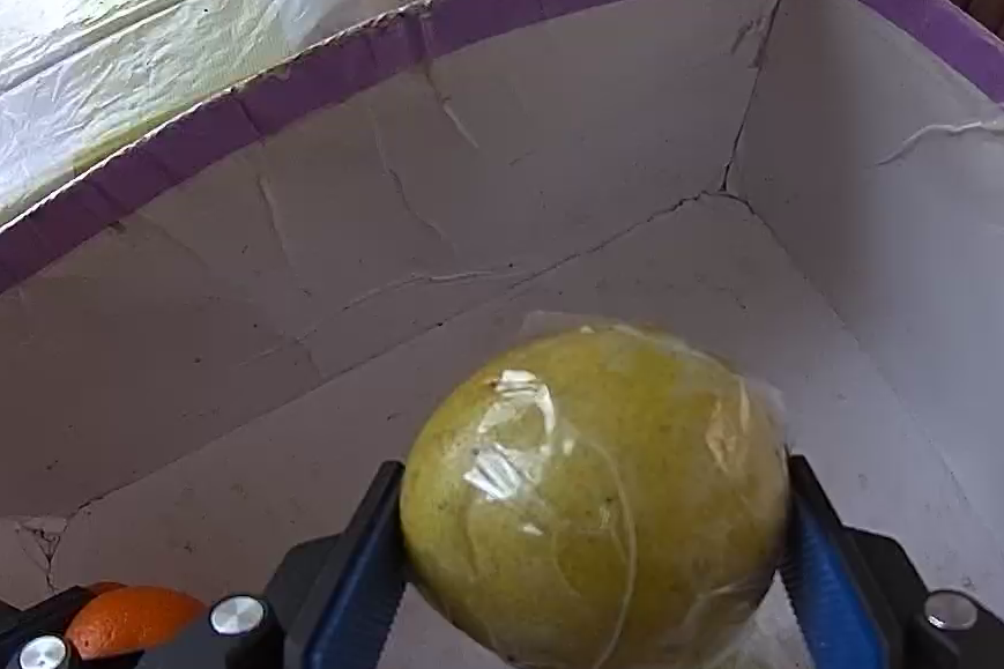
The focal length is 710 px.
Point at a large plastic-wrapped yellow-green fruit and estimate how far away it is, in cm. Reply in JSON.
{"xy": [596, 489], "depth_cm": 8.8}
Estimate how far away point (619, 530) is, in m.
0.087
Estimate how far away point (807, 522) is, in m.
0.097
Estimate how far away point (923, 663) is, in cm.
6.9
